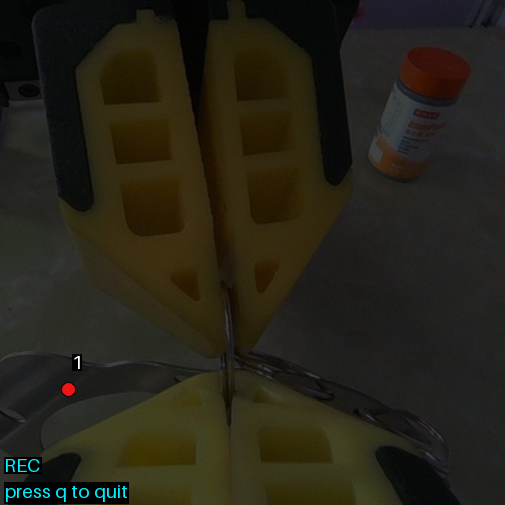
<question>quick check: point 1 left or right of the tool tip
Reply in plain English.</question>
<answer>I'd say left.</answer>
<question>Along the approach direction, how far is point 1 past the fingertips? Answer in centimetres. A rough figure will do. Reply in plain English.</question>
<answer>Estimated 5 centimeters.</answer>
